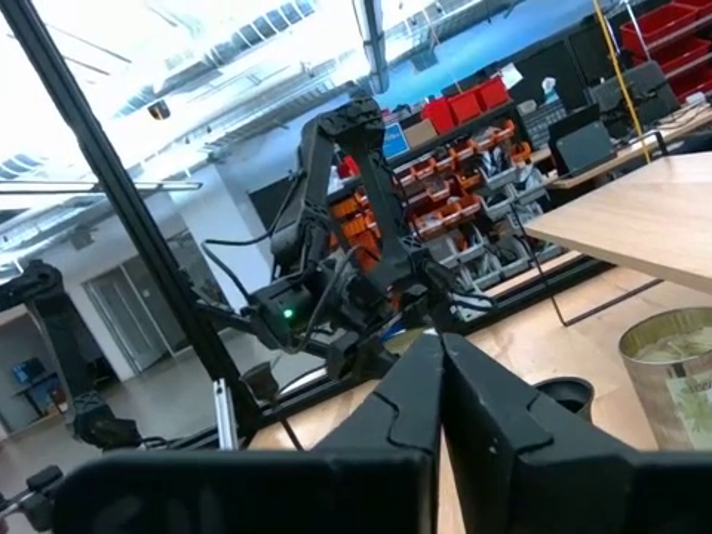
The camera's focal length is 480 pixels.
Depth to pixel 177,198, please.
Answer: Approximately 4.73 m.
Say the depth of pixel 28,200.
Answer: Approximately 4.34 m.
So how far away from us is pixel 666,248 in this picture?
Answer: Approximately 0.30 m.
